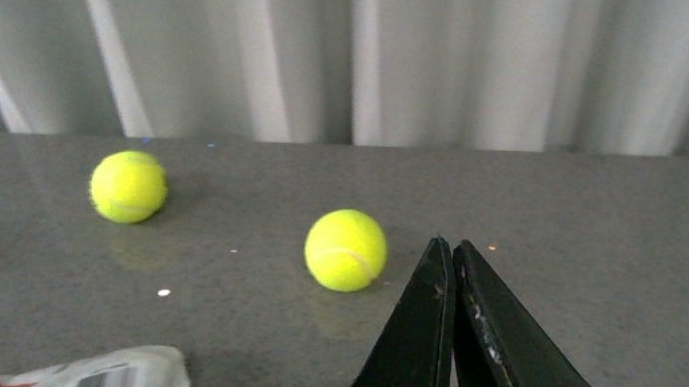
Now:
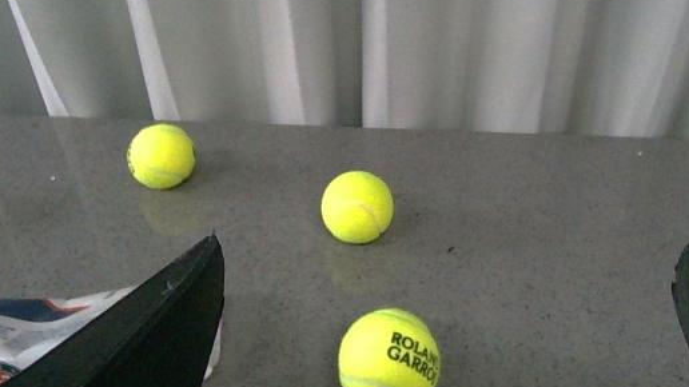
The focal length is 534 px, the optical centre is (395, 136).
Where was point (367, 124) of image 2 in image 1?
[358, 141]
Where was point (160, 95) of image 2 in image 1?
[131, 110]
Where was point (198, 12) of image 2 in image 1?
[170, 21]
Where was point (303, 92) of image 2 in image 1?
[288, 108]
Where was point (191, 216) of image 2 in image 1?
[161, 256]
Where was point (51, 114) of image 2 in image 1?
[11, 130]
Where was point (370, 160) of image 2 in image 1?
[361, 186]
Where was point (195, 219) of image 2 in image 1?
[165, 260]
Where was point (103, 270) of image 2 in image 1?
[58, 326]
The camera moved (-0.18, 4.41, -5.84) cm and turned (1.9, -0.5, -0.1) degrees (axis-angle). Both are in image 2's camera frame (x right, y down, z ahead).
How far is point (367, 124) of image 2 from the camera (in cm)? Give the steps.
In image 1: (358, 141)
Lens distortion: small
Corrected for the turn = (358, 141) rotated by (-1.9, 0.5, 0.1) degrees = (363, 159)
Shift in y = 159 - 124 = 35 px
Pixels from centre = 159 - 136 = 23 px
Depth = (focal length * move down - pixels from centre * move ahead) / shift = (534 * 4.41 - 23 * (-5.84)) / 35 = (2354.94 - (-134.32)) / 35 = 2489.26 / 35 = 71.1 cm
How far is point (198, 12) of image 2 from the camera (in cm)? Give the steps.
In image 1: (170, 21)
Lens distortion: small
Corrected for the turn = (170, 21) rotated by (-1.9, 0.5, 0.1) degrees = (177, 39)
Shift in y = 39 - 12 = 27 px
Pixels from centre = 39 - 136 = -97 px
Depth = (focal length * move down - pixels from centre * move ahead) / shift = (534 * 4.41 - (-97) * (-5.84)) / 27 = (2354.94 - 566.48) / 27 = 1788.46 / 27 = 66.2 cm
